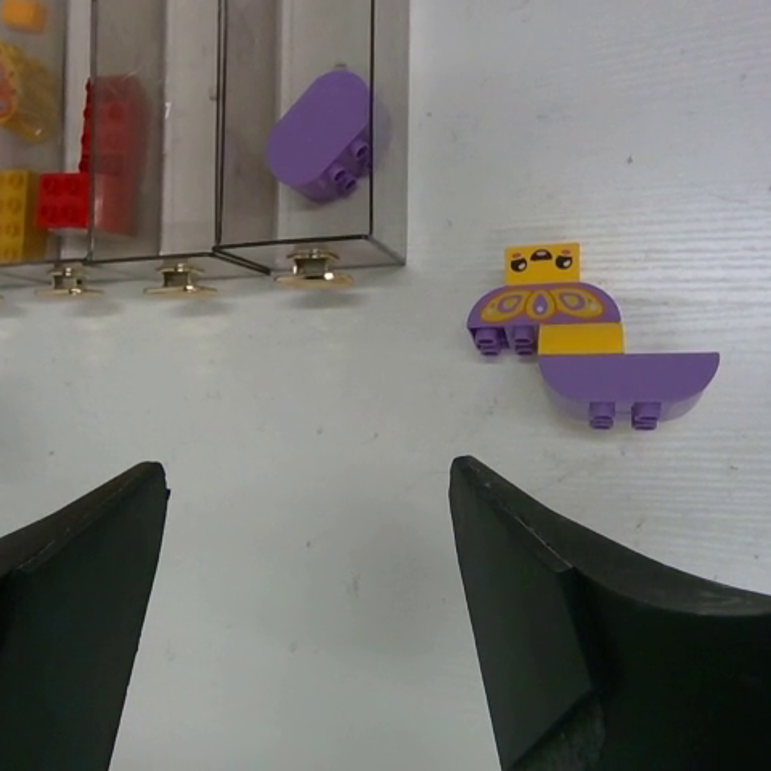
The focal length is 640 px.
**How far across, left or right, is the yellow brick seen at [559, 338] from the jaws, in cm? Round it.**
I'd say 10 cm right.

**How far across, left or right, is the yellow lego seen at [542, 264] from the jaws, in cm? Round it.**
I'd say 10 cm right.

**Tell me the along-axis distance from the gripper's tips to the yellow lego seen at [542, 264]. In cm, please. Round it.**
Approx. 14 cm.

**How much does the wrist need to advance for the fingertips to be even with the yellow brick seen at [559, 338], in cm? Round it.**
10 cm ahead.

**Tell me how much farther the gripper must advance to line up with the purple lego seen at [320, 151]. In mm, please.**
About 213 mm.

